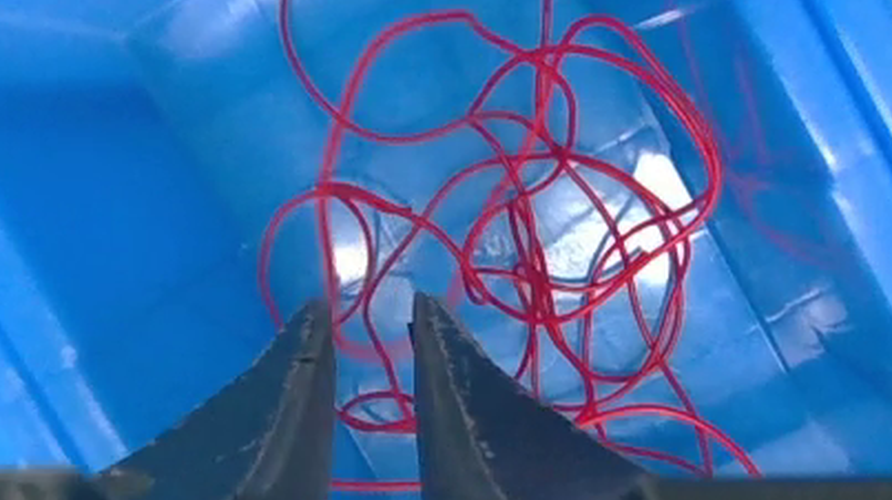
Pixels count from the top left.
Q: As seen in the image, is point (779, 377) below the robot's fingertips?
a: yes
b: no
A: a
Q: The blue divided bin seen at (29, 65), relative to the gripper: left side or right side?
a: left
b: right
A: a
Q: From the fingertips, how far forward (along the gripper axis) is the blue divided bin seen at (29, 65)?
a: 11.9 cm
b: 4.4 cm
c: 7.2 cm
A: c
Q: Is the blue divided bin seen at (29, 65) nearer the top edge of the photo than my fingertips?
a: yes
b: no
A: a
